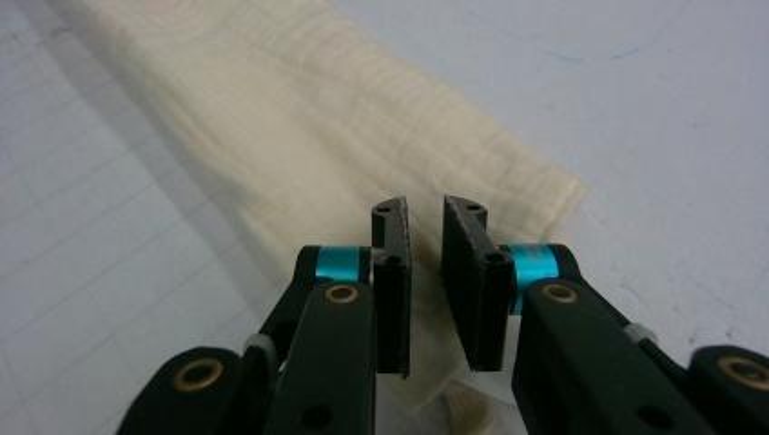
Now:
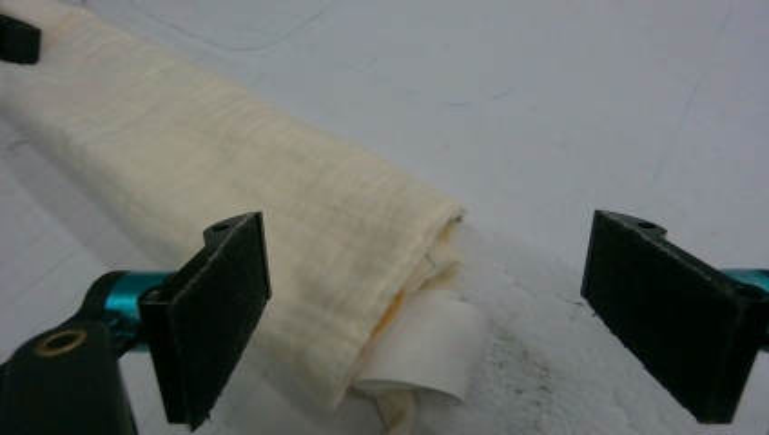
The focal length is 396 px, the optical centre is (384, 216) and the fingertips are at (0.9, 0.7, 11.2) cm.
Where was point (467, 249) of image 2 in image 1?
[569, 233]
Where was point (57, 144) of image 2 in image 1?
[113, 40]
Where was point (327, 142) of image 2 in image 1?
[422, 83]
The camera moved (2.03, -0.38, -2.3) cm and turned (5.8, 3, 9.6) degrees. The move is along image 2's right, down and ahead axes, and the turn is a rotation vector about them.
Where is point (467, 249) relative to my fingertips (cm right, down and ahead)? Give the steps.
Match in image 1: (569, 233)
Lens distortion: small
Corrected for the turn = (569, 233) rotated by (-5.8, -3, -9.6) degrees = (549, 243)
Shift in x = 549 - 467 = 82 px
Pixels from centre = 549 - 384 = 165 px
Depth = (focal length * move right - pixels from centre * move ahead) / shift = (396 * 2.03 - 165 * (-2.3)) / 82 = (803.88 - (-379.5)) / 82 = 1183.38 / 82 = 14.4 cm
Right of the camera = (x - centre x) * depth / focal length = (467 - 384) * 14.4 / 396 = 3.0 cm
Down from the camera = (y - centre y) * depth / focal length = (249 - 216) * 14.4 / 396 = 1.2 cm
Offset = (right, down, depth) - fingertips = (3.0, 1.2, 14.4) - (0.9, 0.7, 11.2) = (2.1, 0.5, 3.2) cm
Between the fingers? no
